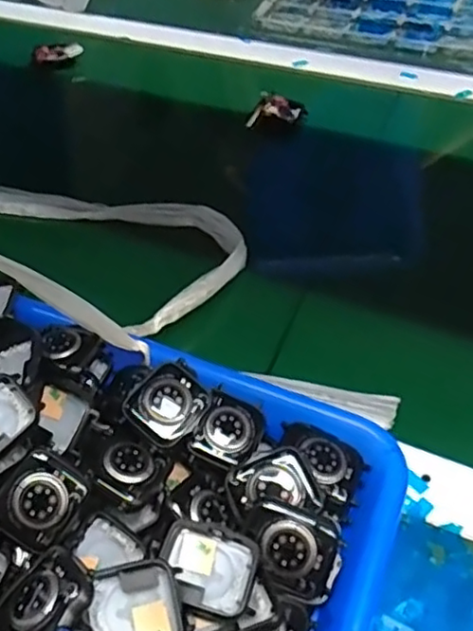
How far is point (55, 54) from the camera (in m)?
0.681
